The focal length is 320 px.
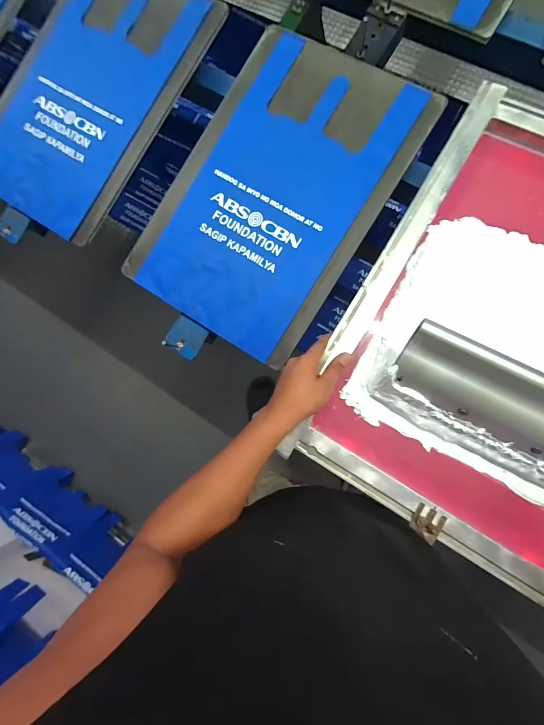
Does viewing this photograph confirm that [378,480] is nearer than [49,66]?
Yes

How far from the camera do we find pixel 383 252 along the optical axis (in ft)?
1.62

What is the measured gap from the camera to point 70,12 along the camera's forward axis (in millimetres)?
715

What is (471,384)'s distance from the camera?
15.49 inches

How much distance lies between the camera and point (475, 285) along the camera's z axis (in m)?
0.50

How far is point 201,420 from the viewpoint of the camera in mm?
1714

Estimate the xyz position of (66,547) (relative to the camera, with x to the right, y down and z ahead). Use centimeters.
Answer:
(-79.7, 71.6, 122.8)

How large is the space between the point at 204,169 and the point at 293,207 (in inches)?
7.88

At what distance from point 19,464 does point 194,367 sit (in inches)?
34.57

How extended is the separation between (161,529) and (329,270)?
0.50 meters

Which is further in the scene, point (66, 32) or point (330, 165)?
point (66, 32)

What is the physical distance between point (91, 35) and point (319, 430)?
38.84 inches

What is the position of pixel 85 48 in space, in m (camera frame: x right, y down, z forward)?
(-0.417, -0.701, 0.707)

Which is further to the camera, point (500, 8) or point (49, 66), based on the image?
point (49, 66)

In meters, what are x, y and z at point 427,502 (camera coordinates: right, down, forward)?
(0.212, 0.191, 0.432)

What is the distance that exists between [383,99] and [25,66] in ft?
2.67

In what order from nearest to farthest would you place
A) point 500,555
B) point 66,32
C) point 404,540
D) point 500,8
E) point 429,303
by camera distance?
point 404,540, point 500,555, point 429,303, point 500,8, point 66,32

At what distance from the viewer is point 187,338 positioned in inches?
25.48

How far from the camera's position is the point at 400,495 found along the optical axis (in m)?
0.44

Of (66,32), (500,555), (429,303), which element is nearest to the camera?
(500,555)

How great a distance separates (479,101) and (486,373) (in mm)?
449

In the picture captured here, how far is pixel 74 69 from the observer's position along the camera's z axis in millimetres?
710

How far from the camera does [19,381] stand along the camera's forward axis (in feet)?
6.05
